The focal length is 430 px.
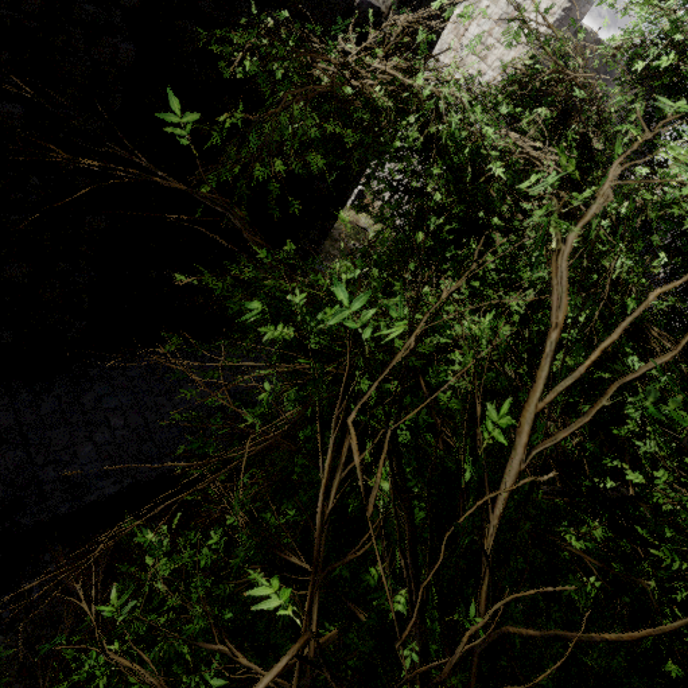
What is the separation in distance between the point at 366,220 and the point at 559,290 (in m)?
22.1

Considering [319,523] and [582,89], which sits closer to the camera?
[319,523]

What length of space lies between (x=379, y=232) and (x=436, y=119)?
1096mm

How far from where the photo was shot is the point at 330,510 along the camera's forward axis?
135cm

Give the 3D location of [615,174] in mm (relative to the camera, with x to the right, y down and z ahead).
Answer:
(776, -484, 1165)

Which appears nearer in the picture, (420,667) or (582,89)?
(420,667)

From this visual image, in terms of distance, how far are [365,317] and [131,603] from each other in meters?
1.12

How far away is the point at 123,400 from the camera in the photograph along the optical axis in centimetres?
959

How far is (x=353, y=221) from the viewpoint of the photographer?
2135cm

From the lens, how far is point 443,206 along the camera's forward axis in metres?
3.72

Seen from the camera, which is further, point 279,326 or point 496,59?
point 496,59

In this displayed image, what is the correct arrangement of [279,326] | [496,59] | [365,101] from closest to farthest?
[279,326] < [365,101] < [496,59]

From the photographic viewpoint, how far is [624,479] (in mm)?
3363

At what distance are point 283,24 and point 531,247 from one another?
5.53 metres

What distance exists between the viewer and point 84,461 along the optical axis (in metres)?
8.55

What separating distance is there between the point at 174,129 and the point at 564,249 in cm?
168

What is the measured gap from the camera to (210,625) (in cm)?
121

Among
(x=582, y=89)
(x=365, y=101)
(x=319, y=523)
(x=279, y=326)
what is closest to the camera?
(x=319, y=523)

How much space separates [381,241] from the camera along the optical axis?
13.3 feet

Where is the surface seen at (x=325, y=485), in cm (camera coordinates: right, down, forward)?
(-5, 44, 136)

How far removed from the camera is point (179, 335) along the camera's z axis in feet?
37.0

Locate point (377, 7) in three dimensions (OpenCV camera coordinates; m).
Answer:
(0.56, -5.51, 6.82)

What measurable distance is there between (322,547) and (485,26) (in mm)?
24380
